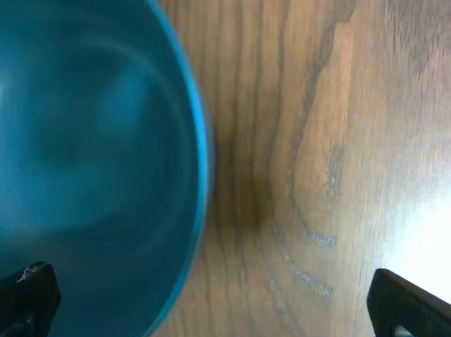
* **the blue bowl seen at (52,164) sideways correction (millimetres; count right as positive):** -87
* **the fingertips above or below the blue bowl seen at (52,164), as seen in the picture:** below
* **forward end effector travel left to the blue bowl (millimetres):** 94
